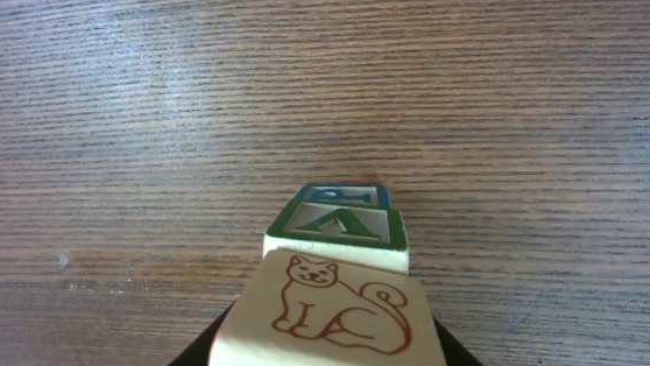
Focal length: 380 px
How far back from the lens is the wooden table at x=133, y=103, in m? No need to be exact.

Around 0.14 m.

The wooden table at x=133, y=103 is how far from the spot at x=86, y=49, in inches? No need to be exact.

Around 1 in.

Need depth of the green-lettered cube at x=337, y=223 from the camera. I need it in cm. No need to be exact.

Around 10 cm.

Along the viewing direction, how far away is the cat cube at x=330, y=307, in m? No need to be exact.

Around 0.07 m.

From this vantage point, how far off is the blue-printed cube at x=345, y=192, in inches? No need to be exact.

Around 5 in.

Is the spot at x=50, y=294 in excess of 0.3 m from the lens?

Nope.

